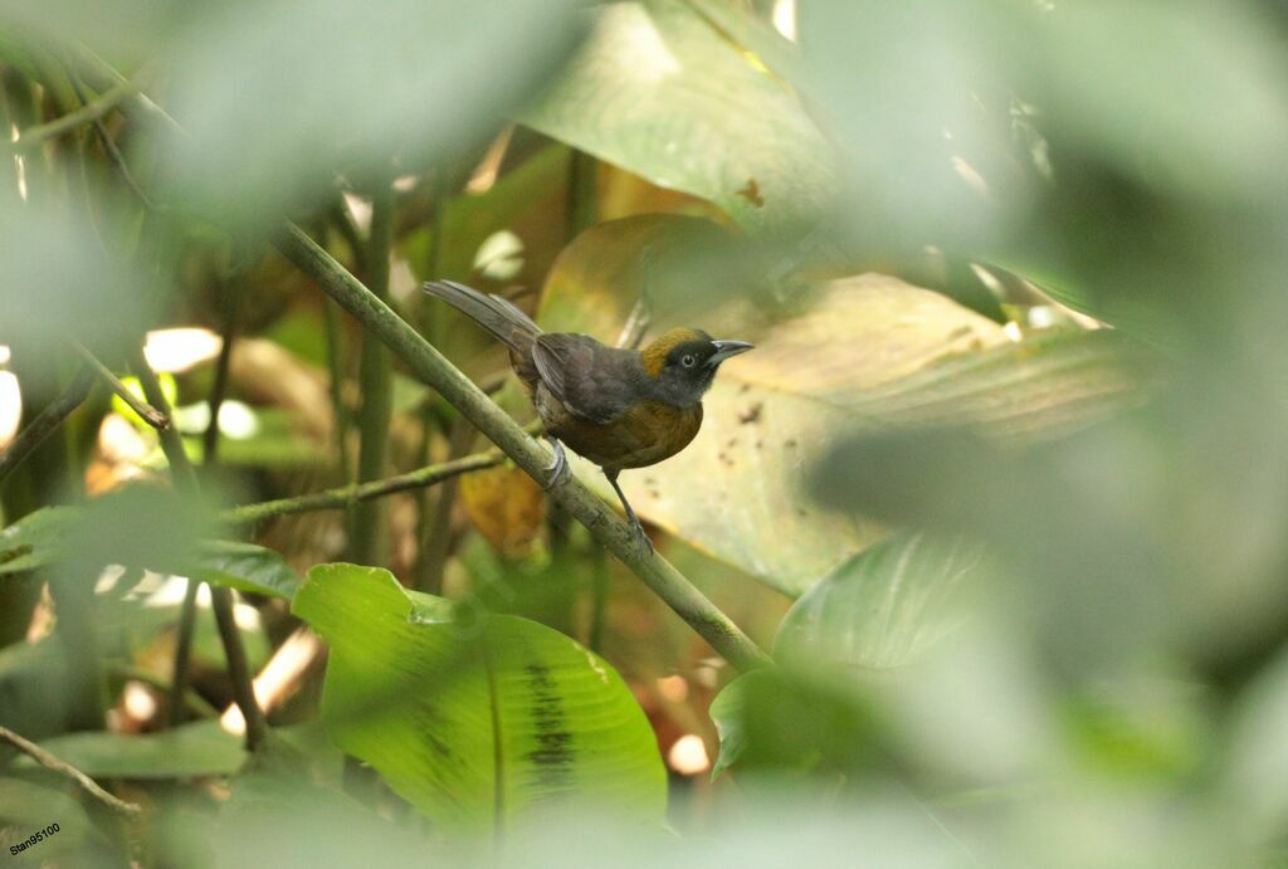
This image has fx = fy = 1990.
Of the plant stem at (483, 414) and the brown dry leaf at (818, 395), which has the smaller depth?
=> The plant stem.
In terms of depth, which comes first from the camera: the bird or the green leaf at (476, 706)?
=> The green leaf.
